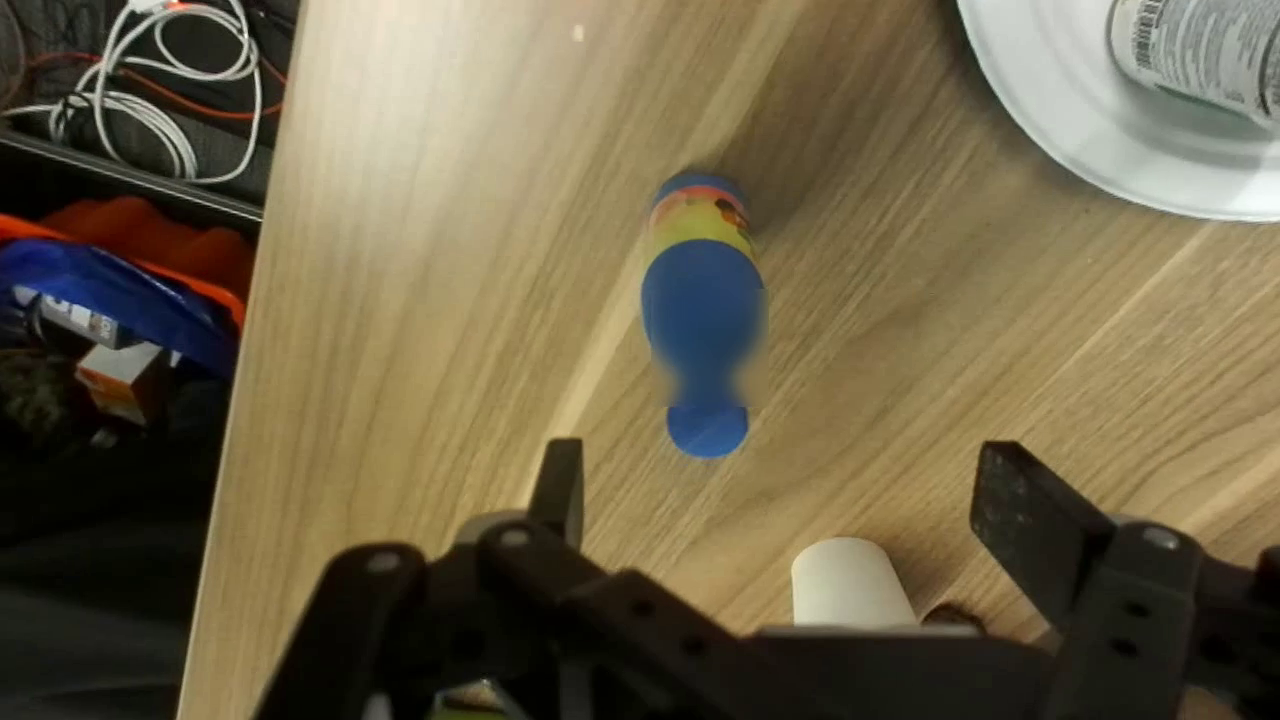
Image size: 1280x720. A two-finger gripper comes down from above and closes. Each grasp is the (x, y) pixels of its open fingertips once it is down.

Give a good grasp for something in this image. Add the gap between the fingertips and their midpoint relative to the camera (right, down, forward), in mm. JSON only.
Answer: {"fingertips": [[626, 335], [787, 344]], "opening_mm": 39, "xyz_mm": [15, -6, 176]}

